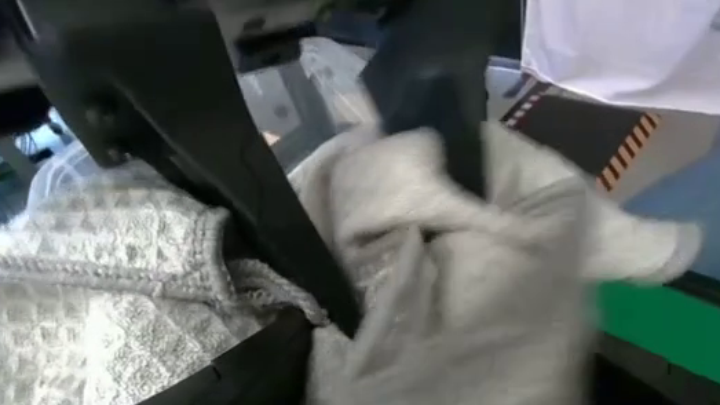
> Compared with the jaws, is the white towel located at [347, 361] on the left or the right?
left
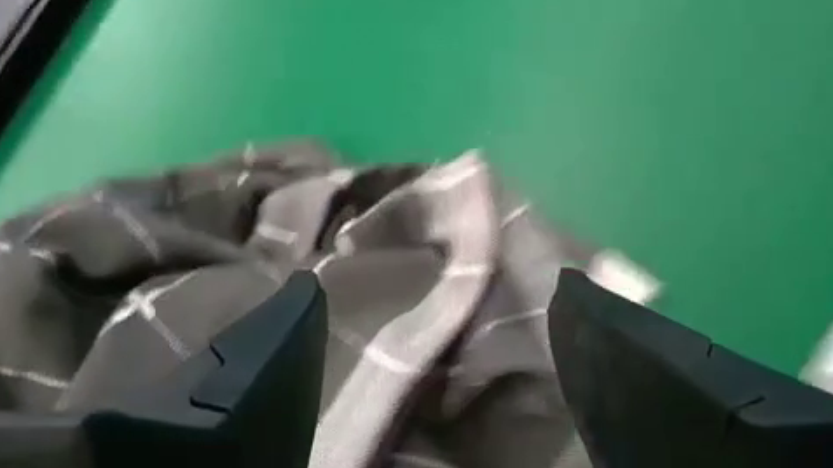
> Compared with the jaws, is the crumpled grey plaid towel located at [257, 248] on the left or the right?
left
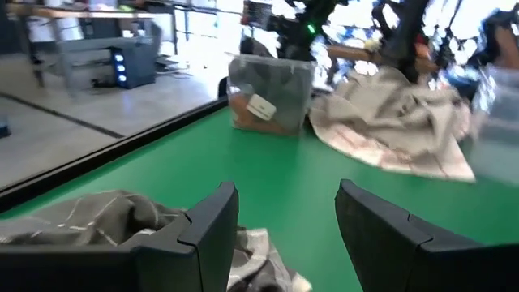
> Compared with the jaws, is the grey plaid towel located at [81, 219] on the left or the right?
left
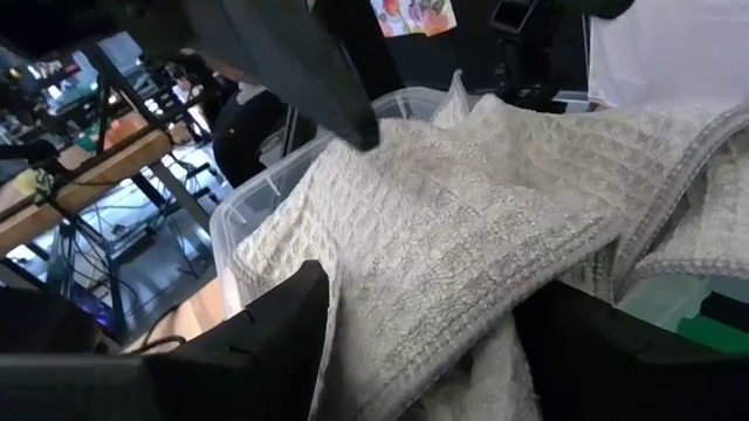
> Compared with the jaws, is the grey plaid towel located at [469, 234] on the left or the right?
right
